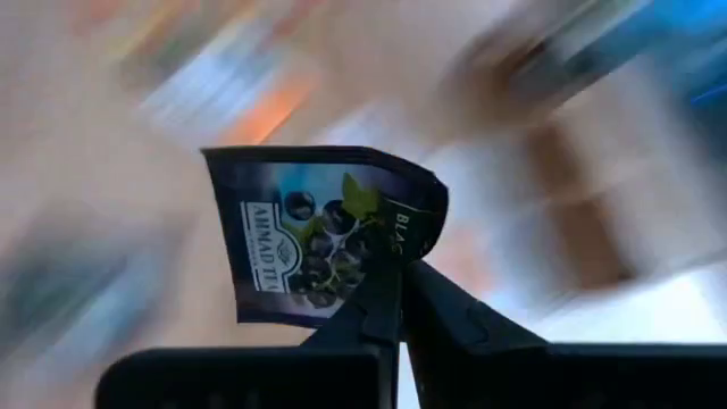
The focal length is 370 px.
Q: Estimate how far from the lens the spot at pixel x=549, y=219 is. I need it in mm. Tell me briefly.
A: 342 millimetres or so.
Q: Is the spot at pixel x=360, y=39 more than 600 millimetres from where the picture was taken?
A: No
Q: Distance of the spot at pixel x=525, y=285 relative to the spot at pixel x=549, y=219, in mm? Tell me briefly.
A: 73 millimetres or so.
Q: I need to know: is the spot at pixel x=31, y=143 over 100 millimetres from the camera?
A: Yes
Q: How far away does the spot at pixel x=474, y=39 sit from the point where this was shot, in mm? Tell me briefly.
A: Looks like 451 millimetres.
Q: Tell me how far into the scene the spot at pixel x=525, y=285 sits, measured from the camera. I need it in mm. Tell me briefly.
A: 308 millimetres.
